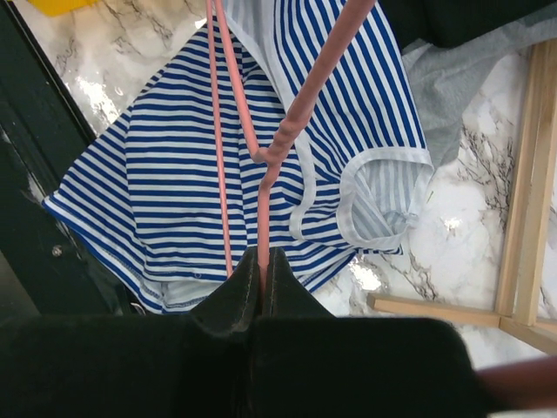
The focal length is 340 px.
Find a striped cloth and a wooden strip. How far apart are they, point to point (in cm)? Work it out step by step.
Striped cloth: pixel (137, 196), depth ~ 29.9 cm
Wooden strip: pixel (379, 302), depth ~ 32.3 cm
Gap in the image plane ~ 24.1 cm
Depth gap = 32.3 - 29.9 = 2.4 cm
Distance = sqrt(gap in the image plane**2 + depth gap**2) = sqrt(24.1**2 + 2.4**2) = 24.2 cm
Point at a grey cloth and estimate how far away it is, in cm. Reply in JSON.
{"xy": [446, 77], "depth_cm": 30.4}
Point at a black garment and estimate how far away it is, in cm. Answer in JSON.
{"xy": [446, 23], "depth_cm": 26.3}
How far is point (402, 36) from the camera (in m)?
0.28
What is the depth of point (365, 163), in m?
0.32
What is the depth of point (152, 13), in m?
0.34
